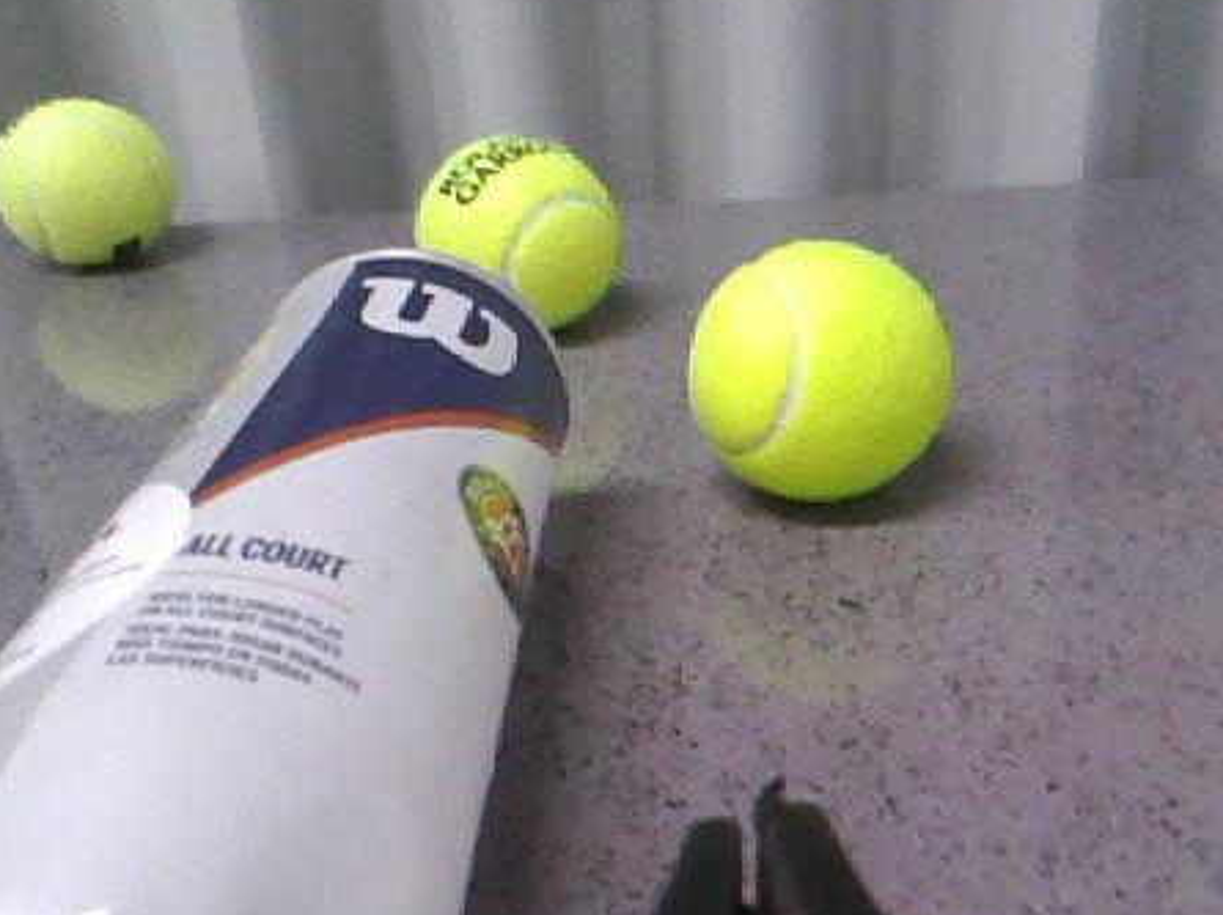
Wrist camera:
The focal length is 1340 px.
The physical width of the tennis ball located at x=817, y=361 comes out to 6 cm.
